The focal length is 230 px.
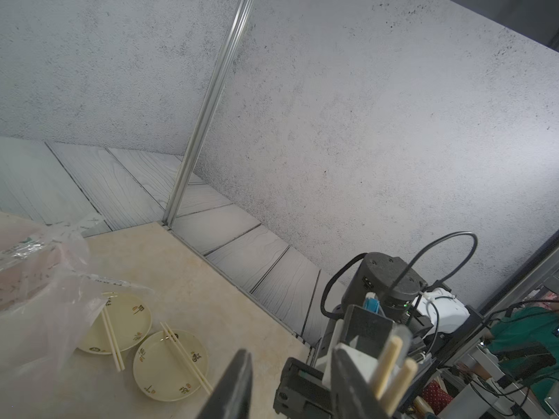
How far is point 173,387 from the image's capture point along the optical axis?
45.5cm

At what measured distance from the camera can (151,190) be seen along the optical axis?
0.793 metres

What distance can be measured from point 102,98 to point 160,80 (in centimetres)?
14.7

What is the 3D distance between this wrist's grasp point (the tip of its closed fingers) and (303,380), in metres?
0.116

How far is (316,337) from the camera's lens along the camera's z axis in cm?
77.9

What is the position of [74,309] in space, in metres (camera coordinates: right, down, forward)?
(-0.268, 0.123, 0.306)

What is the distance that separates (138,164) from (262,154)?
1.205 ft

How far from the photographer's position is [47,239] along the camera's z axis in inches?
11.81

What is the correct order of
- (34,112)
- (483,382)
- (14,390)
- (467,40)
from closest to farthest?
(14,390)
(34,112)
(467,40)
(483,382)

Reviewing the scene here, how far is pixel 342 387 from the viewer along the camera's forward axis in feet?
0.234

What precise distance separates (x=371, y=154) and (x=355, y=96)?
154 mm

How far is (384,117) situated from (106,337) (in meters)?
0.803

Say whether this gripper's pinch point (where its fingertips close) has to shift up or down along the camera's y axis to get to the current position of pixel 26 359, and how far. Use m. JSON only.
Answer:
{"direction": "down", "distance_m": 0.090}

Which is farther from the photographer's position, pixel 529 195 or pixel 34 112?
pixel 529 195

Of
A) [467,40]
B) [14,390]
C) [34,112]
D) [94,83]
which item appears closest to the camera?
[14,390]

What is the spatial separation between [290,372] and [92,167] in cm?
66.5

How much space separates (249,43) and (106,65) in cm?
39.0

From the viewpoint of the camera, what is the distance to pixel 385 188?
0.654m

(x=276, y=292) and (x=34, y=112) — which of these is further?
(x=276, y=292)

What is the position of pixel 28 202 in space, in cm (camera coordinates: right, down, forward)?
(-54.7, -1.3, 52.6)

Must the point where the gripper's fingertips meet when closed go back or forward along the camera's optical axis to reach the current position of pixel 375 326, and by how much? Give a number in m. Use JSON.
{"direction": "forward", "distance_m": 0.045}

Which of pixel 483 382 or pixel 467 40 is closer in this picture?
pixel 467 40

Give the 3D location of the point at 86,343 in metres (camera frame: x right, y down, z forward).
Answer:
(-0.369, 0.240, 0.442)

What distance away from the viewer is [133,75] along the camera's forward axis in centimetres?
57.0

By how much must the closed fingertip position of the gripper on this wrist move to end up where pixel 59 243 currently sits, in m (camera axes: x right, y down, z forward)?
(-0.286, -0.013, 0.213)

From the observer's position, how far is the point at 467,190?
58.7 centimetres

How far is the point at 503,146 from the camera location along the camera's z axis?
0.549 metres
